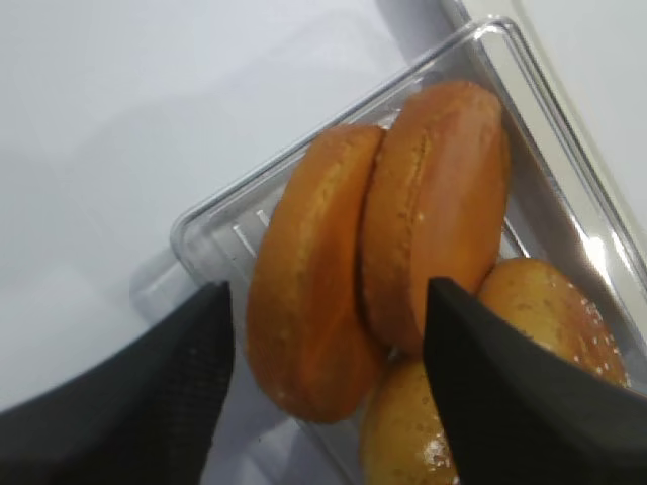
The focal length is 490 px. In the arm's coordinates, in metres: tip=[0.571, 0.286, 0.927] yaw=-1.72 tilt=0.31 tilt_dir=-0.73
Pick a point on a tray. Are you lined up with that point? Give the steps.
Tray: pixel (562, 221)
Going straight down, the gripper lands at: (323, 324)
Gap right in the image: about 0.111 m
Gap up in the image: about 0.018 m
Image right, in the arm's axes = (cos(yaw), sin(yaw)) = (cos(-1.72), sin(-1.72)) = (-0.149, -0.989)
Image up, in the arm's axes = (-sin(yaw), cos(yaw)) = (0.989, -0.149)
Move = gap right * image right + gap up * image up = 0.111 * (-0.149, -0.989) + 0.018 * (0.989, -0.149) = (0.001, -0.112) m
Goal = tip + move = (0.571, 0.286) + (0.001, -0.112) = (0.572, 0.174) m
Length of the move = sqrt(0.001^2 + (-0.112)^2) = 0.112 m
Lined up (within 0.02 m)? 0.112 >= 0.02, so no
